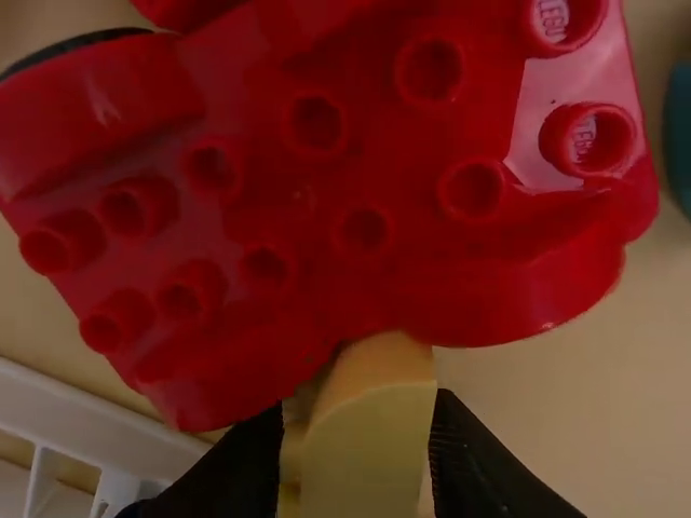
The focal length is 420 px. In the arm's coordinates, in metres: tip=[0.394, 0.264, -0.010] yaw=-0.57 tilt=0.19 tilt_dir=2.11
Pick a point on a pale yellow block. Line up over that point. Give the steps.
Pale yellow block: at (366, 459)
Going straight down, the gripper lands at: (356, 415)
Offset right in the image ≈ 0.006 m
Offset up in the image ≈ 0.011 m (as if seen from straight overhead; perspective puts the point's pixel below the landing spot)
Image right, in the arm's axes = (cos(yaw), sin(yaw)) = (cos(-0.57), sin(-0.57)) = (0.842, -0.540)
Image up, in the arm's axes = (-sin(yaw), cos(yaw)) = (0.540, 0.842)
Move = offset right * image right + offset up * image up = 0.006 * (0.842, -0.540) + 0.011 * (0.540, 0.842) = (0.011, 0.006) m
New position = tip + move = (0.394, 0.264) + (0.011, 0.006) = (0.405, 0.270) m
Length of the move = sqrt(0.011^2 + 0.006^2) = 0.013 m
Lined up already (within 0.02 m)? 0.013 < 0.02, so yes
